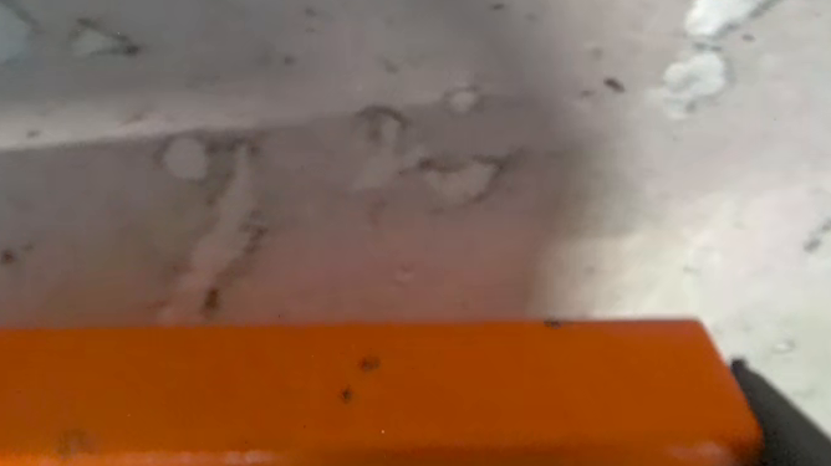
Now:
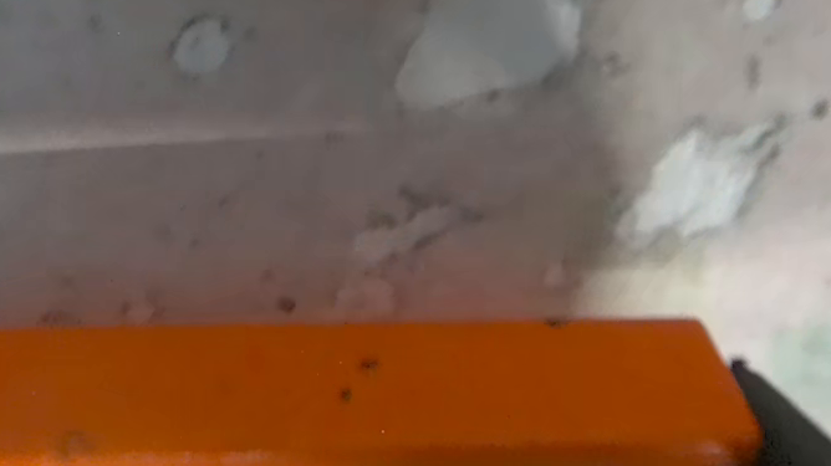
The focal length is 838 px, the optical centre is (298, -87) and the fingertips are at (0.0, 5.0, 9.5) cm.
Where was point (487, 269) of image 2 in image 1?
[824, 35]
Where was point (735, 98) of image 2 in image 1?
out of view
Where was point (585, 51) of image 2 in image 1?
out of view
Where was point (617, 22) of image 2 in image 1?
out of view
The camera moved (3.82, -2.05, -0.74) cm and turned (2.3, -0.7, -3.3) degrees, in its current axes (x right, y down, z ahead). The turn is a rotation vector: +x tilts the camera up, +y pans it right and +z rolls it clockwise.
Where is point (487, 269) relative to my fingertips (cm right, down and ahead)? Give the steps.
Same point in image 1: (824, 35)
Lens distortion: small
With the camera's turn undone = (824, 35) rotated by (-2.3, 0.7, 3.3) degrees = (833, 102)
Parallax in x = 833 - 487 = 346 px
Pixels from centre = 833 - 298 = 535 px
Depth = (focal length * move right - pixels from centre * move ahead) / parallax = (838 * 3.82 - 535 * (-0.74)) / 346 = (3201.16 - (-395.9)) / 346 = 3597.06 / 346 = 10.4 cm
Right of the camera ~ 2.3 cm
Down from the camera ~ 4.1 cm
From the fingertips = (right, down, depth) - fingertips = (2.3, 4.1, 10.4) - (0.0, 5.0, 9.5) = (2.3, -0.9, 0.9) cm
Is that point where the fingertips would close? maybe
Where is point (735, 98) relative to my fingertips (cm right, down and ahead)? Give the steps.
Same point in image 1: out of view, so can't triangulate
Depth ~ 9.7 cm
Right of the camera = (x - centre x) * depth / focal length = (735 - 298) * 9.7 / 838 = 5.1 cm
Down from the camera = (y - centre y) * depth / focal length = (98 - (-87)) * 9.7 / 838 = 2.1 cm
From the fingertips = (right, down, depth) - fingertips = (5.1, 2.1, 9.7) - (0.0, 5.0, 9.5) = (5.1, -2.9, 0.2) cm
Is that point where the fingertips would close? no
